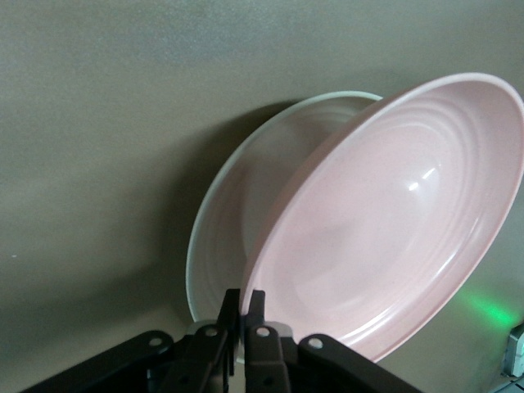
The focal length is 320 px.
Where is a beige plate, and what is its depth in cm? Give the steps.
Pixel: (219, 239)
Endpoints: (185, 287), (329, 92)
Apparent size = √((329 - 185)² + (287 - 92)²) = 242 px
True size ≈ 14.4 cm
Distance = focal length × true size / apparent size = 320 × 14.4 / 242 = 19.0 cm
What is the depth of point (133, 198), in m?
0.163
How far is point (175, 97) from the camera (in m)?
0.156
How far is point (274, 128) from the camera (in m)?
0.184
